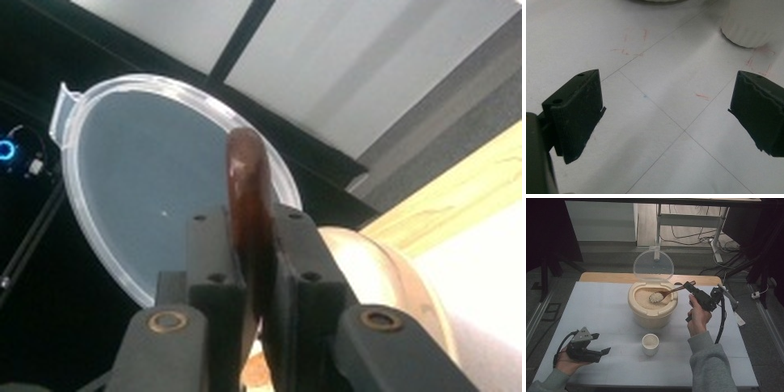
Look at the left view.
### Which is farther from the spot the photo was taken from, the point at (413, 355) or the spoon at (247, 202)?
spoon at (247, 202)

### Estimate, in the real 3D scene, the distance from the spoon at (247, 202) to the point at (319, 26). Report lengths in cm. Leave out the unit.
170.3

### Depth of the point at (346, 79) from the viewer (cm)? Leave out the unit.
182.8

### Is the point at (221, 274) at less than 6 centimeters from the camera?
No

